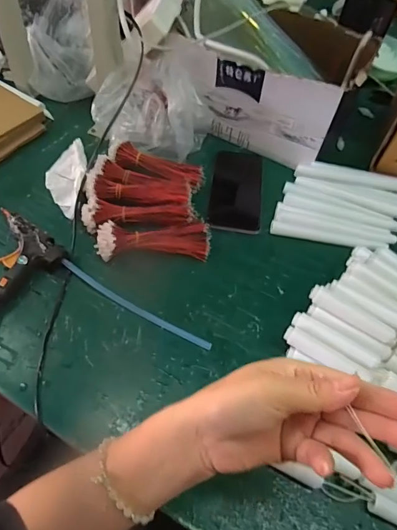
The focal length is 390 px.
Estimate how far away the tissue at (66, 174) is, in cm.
56.8
